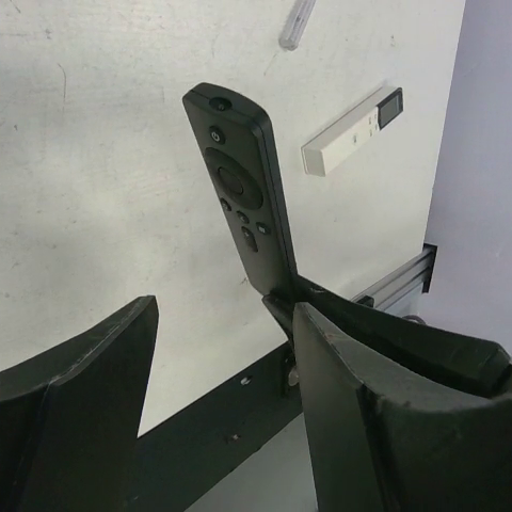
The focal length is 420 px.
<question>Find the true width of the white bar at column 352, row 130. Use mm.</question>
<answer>36 mm</answer>
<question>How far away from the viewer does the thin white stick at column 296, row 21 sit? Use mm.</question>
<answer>339 mm</answer>
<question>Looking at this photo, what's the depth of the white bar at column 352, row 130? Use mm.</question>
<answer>414 mm</answer>
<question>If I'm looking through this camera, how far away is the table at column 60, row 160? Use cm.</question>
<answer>25.1 cm</answer>
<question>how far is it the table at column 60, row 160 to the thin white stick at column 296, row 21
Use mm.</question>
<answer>222 mm</answer>
